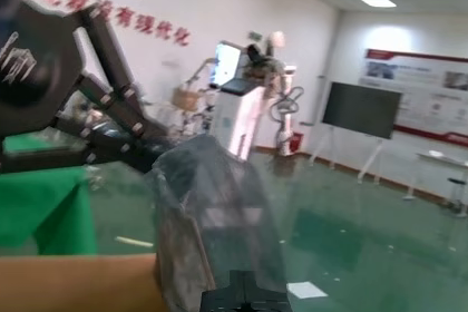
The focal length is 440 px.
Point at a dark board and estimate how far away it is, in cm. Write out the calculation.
Pixel: (357, 108)
Opposite edges: (328, 100), (395, 116)
Size in pixels = sqrt((395 - 328)**2 + (116 - 100)**2) = 69 px
Real size ~ 117.9 cm
Distance from the camera = focal length * real size / size in pixels = 440 * 117.9 / 69 = 751.8 cm
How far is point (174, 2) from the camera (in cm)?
668.5
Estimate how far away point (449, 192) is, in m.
6.499
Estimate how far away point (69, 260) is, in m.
0.463
